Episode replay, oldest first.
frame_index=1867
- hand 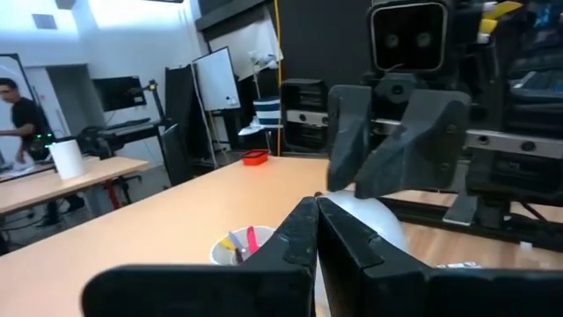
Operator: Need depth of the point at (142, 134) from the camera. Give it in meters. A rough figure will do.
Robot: 2.9 metres
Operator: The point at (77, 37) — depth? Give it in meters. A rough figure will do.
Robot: 3.6 metres
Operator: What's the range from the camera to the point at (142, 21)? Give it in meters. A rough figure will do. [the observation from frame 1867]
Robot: 3.8 metres
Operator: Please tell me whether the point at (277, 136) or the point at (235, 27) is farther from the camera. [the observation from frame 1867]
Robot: The point at (235, 27)
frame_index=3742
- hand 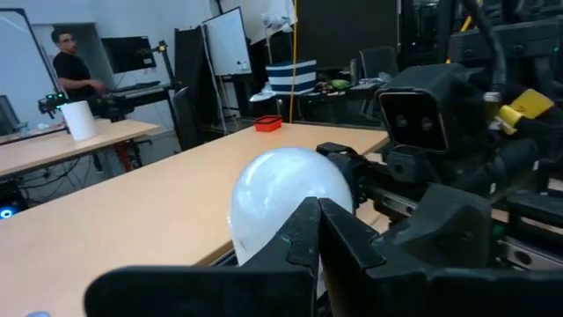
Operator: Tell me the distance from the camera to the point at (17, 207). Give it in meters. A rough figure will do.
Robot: 1.9 metres
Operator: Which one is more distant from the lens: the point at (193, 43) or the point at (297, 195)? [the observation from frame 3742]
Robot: The point at (193, 43)
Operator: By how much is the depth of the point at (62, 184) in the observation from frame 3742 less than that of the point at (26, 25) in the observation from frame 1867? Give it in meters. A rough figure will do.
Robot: 0.6 metres
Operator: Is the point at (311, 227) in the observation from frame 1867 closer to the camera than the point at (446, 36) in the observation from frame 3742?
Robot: Yes
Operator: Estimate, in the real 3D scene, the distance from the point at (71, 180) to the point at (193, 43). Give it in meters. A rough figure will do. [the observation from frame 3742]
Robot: 2.0 metres
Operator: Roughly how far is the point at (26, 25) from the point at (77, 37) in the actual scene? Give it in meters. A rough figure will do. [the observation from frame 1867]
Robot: 0.5 metres
